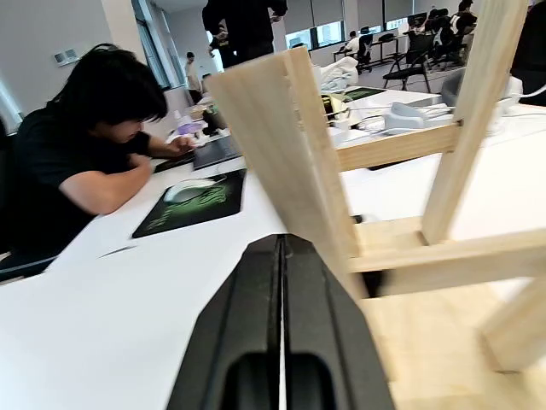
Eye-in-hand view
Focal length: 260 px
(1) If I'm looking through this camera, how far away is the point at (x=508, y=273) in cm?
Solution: The distance between the lens and the point at (x=508, y=273) is 11.8 cm.
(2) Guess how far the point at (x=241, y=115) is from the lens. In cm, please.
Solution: Along the camera's viewing axis, the point at (x=241, y=115) is 9.2 cm out.
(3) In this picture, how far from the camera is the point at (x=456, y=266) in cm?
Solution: The point at (x=456, y=266) sits 11.5 cm from the camera.
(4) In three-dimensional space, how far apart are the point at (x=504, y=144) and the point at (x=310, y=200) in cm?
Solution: Between the point at (x=504, y=144) and the point at (x=310, y=200), the distance is 60.6 cm.
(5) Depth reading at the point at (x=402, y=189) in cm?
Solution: From the lens, the point at (x=402, y=189) is about 45.5 cm away.
